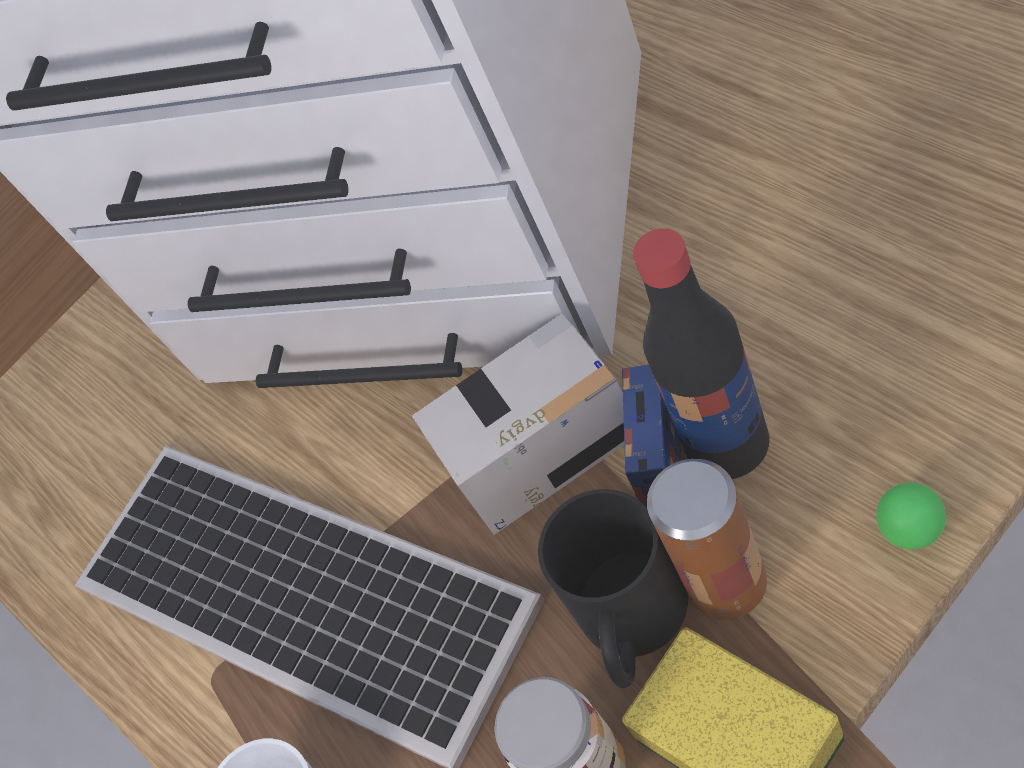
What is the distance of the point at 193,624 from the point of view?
38.78 inches

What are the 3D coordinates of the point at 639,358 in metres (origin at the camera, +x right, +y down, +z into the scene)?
(0.096, -0.019, 1.007)

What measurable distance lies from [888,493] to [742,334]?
187 millimetres

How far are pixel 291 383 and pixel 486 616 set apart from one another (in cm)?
24.1

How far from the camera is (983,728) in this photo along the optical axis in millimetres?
1596

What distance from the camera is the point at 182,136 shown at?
32.76 inches

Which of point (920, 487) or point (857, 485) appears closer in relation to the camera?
point (920, 487)

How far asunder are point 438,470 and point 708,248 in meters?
0.27

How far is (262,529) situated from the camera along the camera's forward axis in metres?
1.01

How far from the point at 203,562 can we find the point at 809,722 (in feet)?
1.53

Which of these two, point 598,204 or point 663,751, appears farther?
point 598,204

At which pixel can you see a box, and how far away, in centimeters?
(526,423), 90.9 centimeters

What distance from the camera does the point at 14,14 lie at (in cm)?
75.6

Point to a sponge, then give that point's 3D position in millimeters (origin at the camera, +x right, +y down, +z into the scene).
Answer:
[727, 713], at (130, 198, 805)

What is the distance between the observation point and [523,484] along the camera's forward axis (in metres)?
0.94

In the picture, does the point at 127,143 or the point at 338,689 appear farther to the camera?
the point at 338,689

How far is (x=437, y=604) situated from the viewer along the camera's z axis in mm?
934

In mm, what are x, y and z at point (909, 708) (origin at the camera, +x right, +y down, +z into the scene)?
(485, 396, 1634)

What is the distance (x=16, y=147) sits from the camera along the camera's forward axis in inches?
33.95
